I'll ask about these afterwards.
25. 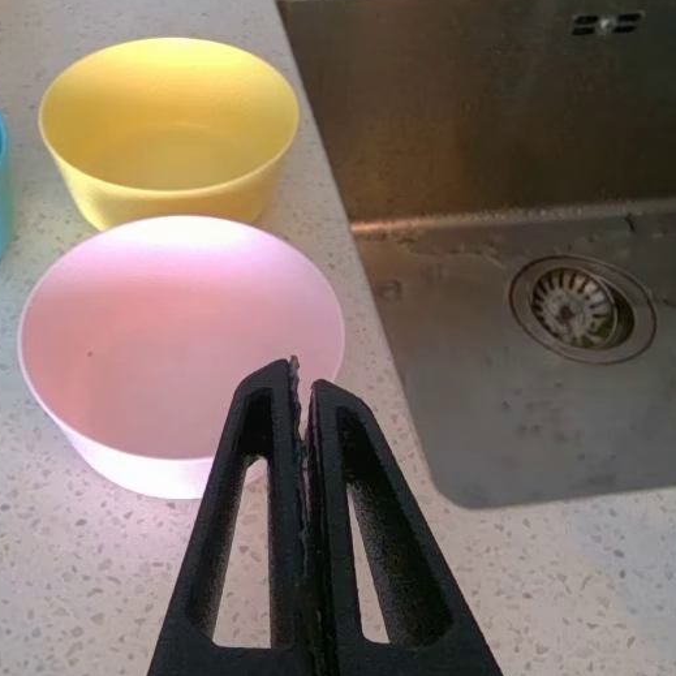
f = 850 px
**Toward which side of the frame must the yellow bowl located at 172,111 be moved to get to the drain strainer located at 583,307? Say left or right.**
right

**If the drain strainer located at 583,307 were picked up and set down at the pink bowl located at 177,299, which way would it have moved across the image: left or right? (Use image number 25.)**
left

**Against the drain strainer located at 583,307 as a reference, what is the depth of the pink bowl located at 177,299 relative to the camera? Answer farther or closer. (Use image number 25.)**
closer

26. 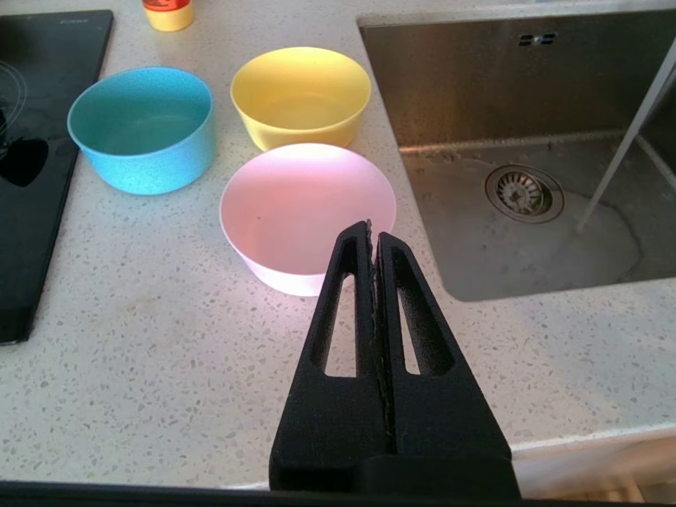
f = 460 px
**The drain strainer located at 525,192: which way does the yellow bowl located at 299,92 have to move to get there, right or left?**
right

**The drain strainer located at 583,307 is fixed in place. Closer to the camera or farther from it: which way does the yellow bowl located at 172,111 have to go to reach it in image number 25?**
farther

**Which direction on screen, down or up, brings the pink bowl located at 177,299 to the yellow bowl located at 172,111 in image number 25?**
up

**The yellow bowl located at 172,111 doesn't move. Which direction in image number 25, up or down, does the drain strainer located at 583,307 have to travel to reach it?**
up

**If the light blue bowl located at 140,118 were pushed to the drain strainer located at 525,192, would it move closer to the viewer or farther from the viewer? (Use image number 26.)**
farther

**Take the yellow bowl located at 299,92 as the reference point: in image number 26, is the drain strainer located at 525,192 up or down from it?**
down

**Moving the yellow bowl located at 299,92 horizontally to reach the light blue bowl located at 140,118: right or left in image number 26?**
left

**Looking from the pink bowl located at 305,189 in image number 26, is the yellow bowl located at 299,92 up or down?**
up

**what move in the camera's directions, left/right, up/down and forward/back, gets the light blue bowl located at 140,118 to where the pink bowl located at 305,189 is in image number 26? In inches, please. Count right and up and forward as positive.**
(+6.0, -2.9, -1.9)

